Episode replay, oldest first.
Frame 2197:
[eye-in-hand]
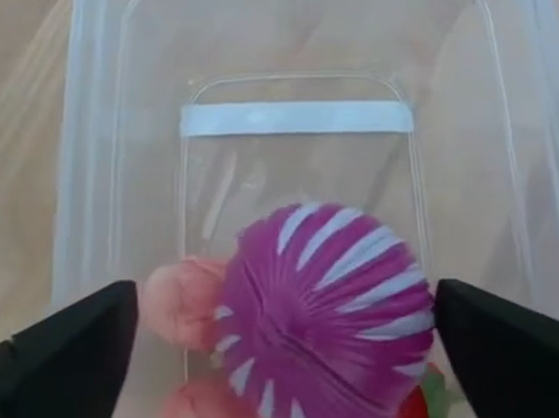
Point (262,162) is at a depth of 0.16 m.
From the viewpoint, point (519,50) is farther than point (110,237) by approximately 0.02 m.
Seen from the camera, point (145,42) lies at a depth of 0.17 m.
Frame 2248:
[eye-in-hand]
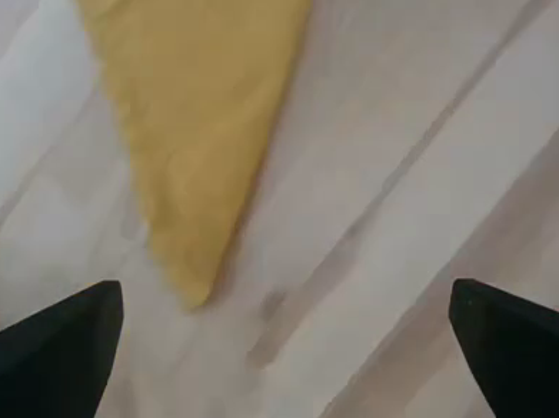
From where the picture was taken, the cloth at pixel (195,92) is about 0.27 m away.
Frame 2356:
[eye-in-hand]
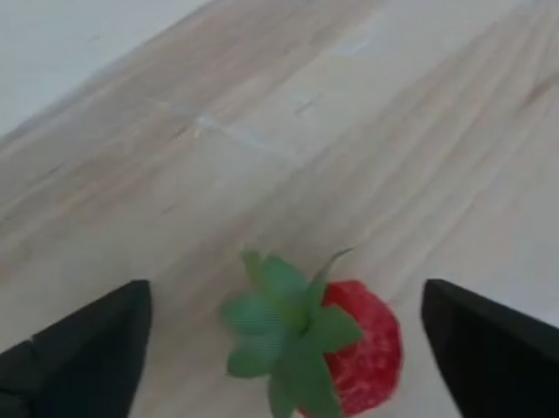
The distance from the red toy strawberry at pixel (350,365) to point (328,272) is 0.03 m.
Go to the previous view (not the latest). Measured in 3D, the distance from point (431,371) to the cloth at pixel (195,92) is 0.19 m.
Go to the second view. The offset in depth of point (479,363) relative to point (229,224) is -0.14 m.
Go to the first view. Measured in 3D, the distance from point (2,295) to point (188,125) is 0.09 m.
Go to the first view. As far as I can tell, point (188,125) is 0.16 m from the camera.
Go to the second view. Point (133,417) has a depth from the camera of 0.24 m.
